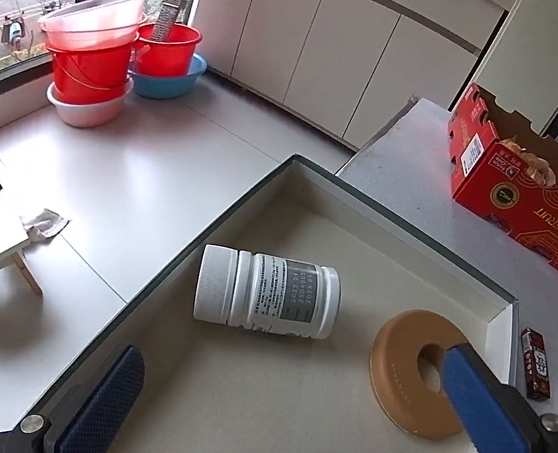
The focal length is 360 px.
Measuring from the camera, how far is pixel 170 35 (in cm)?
124.3

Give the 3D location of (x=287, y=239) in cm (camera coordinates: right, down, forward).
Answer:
(0.6, 0.9, 23.9)

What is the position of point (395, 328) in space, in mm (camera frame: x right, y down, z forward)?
(66, 58, 190)

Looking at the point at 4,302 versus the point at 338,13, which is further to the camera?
the point at 338,13

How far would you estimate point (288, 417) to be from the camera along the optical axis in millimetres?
156

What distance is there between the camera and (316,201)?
258 millimetres

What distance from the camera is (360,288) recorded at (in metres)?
0.228

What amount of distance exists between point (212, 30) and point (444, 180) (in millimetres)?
1359

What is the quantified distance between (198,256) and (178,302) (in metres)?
0.025

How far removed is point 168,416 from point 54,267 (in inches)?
29.90

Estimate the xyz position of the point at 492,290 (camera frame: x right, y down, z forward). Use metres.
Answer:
(0.154, 0.045, 0.221)

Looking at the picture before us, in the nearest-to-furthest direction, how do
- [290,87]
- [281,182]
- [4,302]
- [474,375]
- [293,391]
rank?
[474,375] < [293,391] < [281,182] < [4,302] < [290,87]

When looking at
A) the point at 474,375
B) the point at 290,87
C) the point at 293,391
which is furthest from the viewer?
the point at 290,87

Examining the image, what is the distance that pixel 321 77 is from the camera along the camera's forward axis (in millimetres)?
1237

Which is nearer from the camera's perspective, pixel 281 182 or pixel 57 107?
pixel 281 182

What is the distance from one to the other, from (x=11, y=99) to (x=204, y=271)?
131.9 cm

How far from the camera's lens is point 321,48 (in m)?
1.170

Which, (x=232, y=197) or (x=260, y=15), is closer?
(x=232, y=197)

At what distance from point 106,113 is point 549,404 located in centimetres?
132.5

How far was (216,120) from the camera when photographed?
4.291ft

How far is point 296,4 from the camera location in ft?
3.680

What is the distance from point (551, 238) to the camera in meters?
0.329

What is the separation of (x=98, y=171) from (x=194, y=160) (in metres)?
0.312
